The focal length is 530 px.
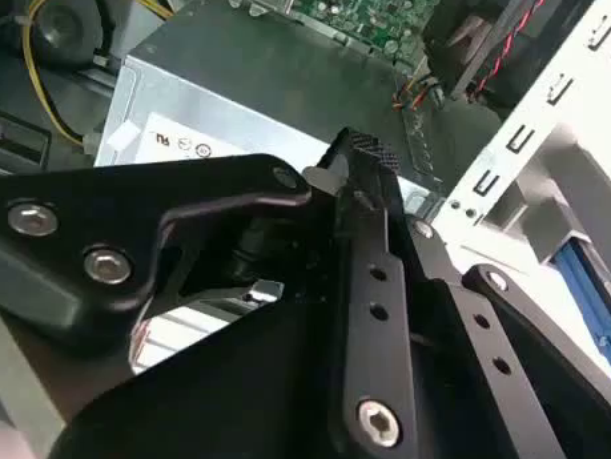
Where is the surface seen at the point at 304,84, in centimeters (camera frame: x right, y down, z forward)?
(-0.1, -7.1, 25.5)

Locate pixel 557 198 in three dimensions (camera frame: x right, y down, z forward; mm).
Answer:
(192, -23, 395)

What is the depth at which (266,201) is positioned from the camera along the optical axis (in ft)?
0.340

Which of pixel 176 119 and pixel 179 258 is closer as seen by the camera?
pixel 179 258

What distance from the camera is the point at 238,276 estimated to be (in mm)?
109

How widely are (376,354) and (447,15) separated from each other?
21.9 cm

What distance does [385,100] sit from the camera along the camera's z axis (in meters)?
0.287

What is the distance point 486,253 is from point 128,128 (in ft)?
1.058

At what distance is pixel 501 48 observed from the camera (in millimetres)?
184

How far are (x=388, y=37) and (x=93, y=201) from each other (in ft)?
0.919

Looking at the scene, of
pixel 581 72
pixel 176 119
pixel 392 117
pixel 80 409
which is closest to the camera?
pixel 80 409

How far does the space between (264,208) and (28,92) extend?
10.77 inches

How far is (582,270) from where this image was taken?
0.354 metres

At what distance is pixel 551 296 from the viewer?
0.463 metres

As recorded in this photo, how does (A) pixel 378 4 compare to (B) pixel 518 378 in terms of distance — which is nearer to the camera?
(B) pixel 518 378

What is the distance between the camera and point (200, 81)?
20.8 centimetres

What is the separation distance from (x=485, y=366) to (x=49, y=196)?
0.232 feet

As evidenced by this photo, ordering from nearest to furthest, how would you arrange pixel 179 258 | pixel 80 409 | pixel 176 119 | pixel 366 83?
pixel 80 409, pixel 179 258, pixel 176 119, pixel 366 83

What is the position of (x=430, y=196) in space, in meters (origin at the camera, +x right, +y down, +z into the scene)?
(0.054, -0.014, 0.225)

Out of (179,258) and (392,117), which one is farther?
(392,117)

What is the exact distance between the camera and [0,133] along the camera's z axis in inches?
9.12

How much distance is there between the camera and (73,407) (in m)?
0.065

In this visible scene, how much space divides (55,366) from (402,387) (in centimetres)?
4.5
